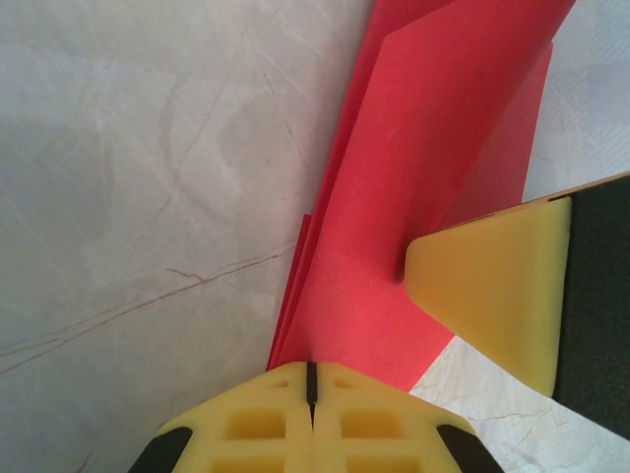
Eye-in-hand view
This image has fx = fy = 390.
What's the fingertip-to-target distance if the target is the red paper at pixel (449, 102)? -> 85 mm.
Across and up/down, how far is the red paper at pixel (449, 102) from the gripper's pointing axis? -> 39 mm right and 59 mm up.
